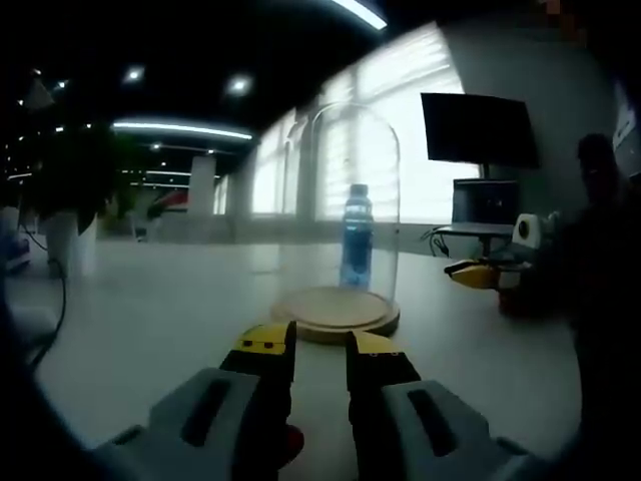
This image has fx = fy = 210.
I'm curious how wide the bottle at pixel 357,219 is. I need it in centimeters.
3.4 centimeters
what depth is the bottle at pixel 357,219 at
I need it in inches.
9.7 inches
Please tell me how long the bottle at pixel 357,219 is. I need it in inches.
4.9 inches
